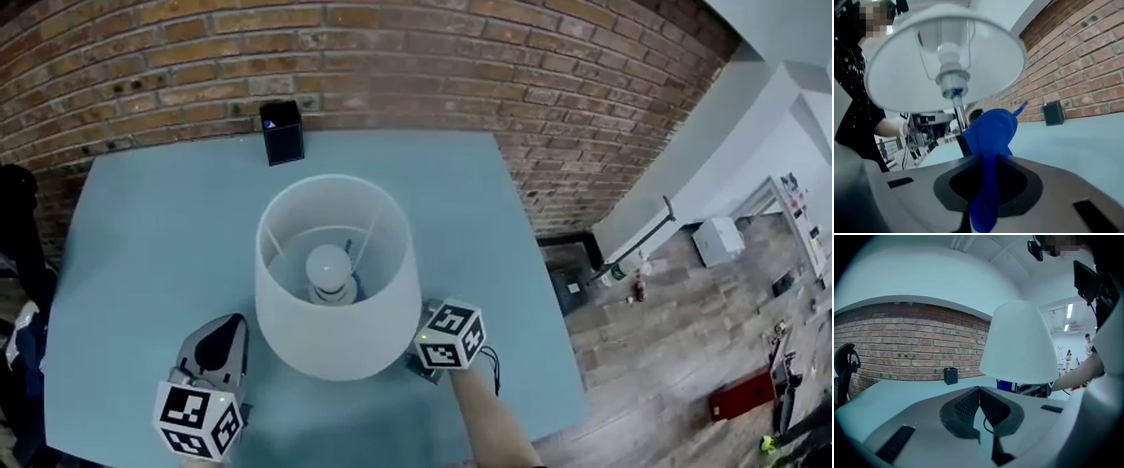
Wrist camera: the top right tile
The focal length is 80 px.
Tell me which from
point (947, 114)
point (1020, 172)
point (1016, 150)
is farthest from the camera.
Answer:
point (1016, 150)

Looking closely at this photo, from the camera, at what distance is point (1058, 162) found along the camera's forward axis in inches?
5.10

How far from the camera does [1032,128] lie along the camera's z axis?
1.487 feet

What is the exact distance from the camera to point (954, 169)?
0.069 metres

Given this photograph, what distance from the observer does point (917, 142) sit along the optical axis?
0.238 meters

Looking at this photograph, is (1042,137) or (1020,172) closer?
(1020,172)

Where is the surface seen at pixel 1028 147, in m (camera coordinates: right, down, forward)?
(0.179, 0.116, 0.262)

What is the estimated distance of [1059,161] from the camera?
0.130m

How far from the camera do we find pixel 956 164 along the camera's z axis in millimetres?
78

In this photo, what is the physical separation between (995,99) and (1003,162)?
106.5 cm

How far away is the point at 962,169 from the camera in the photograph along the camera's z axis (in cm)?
7.0

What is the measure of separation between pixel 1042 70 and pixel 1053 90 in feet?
0.480

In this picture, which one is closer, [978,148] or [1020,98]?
[978,148]

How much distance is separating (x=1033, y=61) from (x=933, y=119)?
2.230ft

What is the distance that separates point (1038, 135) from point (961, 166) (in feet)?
1.276

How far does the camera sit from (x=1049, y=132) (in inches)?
11.63

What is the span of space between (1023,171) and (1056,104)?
1.415 ft

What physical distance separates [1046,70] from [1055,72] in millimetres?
65

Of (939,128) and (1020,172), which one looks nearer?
(1020,172)

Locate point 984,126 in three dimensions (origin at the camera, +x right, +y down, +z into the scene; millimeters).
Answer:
(7, 13, 105)

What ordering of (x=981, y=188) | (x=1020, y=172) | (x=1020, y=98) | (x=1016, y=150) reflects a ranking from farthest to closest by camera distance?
1. (x=1020, y=98)
2. (x=1016, y=150)
3. (x=981, y=188)
4. (x=1020, y=172)

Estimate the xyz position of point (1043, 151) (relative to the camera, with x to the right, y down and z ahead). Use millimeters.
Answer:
(192, 111, 197)

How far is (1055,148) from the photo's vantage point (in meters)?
0.180
